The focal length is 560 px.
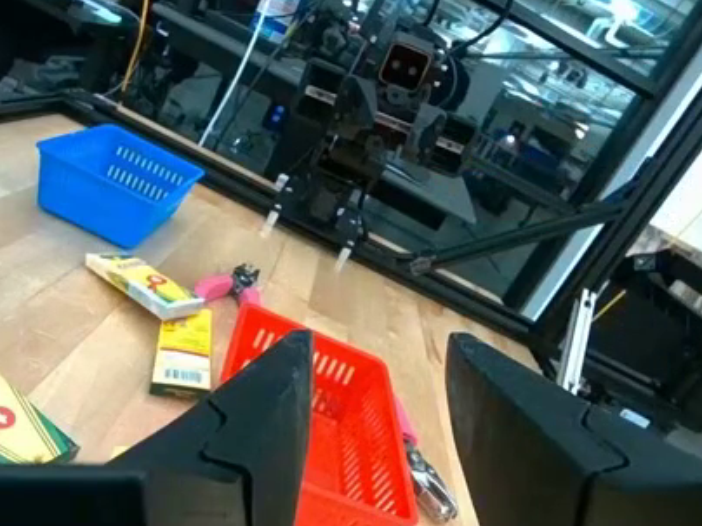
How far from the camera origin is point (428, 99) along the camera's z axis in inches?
23.29

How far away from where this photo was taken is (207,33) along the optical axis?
1.195m

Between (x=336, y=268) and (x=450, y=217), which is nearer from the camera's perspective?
(x=336, y=268)

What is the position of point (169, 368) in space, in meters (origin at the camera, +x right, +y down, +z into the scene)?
(-0.120, 0.070, 0.365)

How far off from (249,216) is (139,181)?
167mm

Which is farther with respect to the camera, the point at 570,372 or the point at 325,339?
the point at 570,372

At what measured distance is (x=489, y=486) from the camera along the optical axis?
8.6cm

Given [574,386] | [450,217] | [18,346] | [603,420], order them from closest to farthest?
[603,420] → [18,346] → [574,386] → [450,217]

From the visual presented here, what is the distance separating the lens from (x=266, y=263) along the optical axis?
2.081ft

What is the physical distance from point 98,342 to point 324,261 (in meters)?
0.391

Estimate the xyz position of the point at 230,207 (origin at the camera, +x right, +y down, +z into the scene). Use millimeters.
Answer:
(-162, -74, 744)

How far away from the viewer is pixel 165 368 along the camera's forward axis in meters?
0.364

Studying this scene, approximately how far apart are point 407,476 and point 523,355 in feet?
1.653

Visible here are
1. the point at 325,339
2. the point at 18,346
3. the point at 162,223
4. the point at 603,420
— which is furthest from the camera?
the point at 162,223

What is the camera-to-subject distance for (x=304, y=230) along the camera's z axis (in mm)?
781

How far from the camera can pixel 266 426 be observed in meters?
0.068

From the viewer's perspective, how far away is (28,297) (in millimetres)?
374

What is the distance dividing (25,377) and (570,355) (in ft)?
2.061

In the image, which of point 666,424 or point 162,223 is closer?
point 162,223

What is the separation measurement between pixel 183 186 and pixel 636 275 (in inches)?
25.78

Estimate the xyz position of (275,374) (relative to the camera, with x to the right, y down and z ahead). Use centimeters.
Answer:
(-1.1, 1.7, 8.4)

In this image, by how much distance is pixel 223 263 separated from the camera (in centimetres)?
57.7

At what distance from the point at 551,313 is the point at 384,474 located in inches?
21.08
